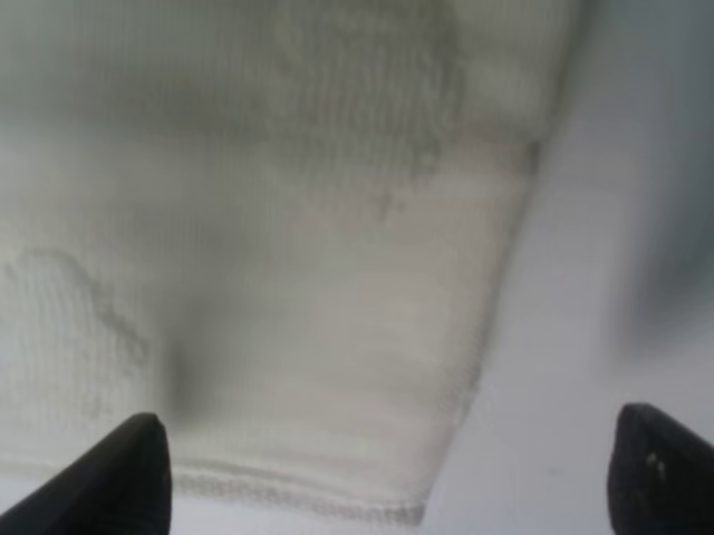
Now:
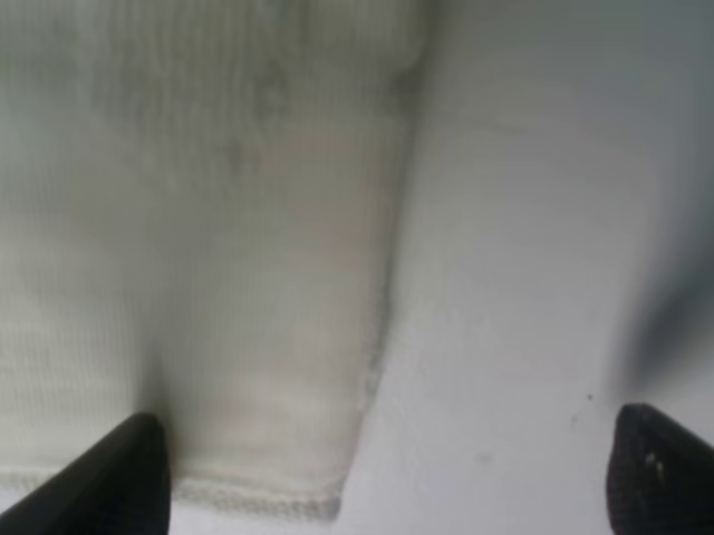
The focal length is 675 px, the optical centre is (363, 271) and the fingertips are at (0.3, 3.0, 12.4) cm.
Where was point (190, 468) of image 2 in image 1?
[293, 475]
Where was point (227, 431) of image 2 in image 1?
[323, 446]
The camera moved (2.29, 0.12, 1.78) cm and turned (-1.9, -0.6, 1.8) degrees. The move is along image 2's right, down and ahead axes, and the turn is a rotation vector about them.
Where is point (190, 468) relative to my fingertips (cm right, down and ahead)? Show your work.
Same point in image 1: (293, 475)
Lens distortion: small
Corrected for the turn = (293, 475) rotated by (1.9, 0.6, -1.8) degrees = (307, 453)
Parallax in x = 307 - 190 = 117 px
Pixels from centre = 307 - 363 = -56 px
Depth = (focal length × move right - pixels from centre × move ahead) / parallax = (675 × 2.29 - (-56) × 1.78) / 117 = (1545.75 - (-99.68)) / 117 = 1645.43 / 117 = 14.1 cm
Right of the camera = (x - centre x) × depth / focal length = (190 - 363) × 14.1 / 675 = -3.6 cm
Down from the camera = (y - centre y) × depth / focal length = (468 - 271) × 14.1 / 675 = 4.1 cm
Offset = (right, down, depth) - fingertips = (-3.6, 4.1, 14.1) - (0.3, 3.0, 12.4) = (-3.9, 1.1, 1.7) cm
Between the fingers? maybe
